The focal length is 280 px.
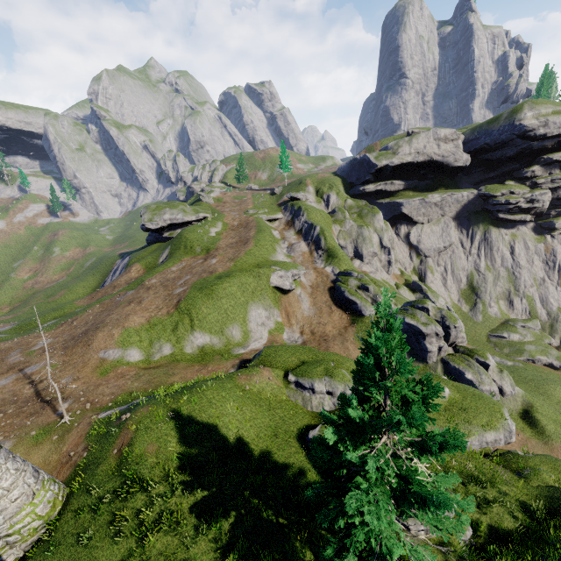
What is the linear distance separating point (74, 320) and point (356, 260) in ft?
149

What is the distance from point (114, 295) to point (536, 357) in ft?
223

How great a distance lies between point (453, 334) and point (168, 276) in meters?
35.8

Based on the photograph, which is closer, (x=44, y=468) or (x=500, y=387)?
(x=44, y=468)

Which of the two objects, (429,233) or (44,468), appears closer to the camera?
(44,468)

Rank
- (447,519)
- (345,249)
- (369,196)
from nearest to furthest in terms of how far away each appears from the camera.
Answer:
(447,519) → (345,249) → (369,196)

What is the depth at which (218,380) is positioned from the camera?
21266 millimetres

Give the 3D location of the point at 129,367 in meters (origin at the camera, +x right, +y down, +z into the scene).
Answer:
(-14.60, 8.42, 27.08)

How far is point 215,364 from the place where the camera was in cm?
2819

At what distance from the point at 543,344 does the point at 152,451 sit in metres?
63.9

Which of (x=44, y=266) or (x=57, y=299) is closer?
(x=57, y=299)

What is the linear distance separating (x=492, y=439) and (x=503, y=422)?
57.1 inches

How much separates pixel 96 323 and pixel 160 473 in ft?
72.1

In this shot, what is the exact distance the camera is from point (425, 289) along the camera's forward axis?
5228 cm

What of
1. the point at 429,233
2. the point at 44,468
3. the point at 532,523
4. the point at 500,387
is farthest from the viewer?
the point at 429,233

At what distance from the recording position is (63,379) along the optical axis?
83.0 feet

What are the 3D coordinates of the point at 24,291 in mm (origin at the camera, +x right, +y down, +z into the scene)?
(-60805, 2607, 66750)

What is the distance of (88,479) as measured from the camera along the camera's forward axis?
15.8 metres

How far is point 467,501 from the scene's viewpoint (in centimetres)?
950

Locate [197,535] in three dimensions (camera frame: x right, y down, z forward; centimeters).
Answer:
(-381, 1171, 1290)

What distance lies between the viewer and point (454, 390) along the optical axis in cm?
2055

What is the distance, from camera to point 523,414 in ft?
89.6

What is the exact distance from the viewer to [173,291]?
3506cm
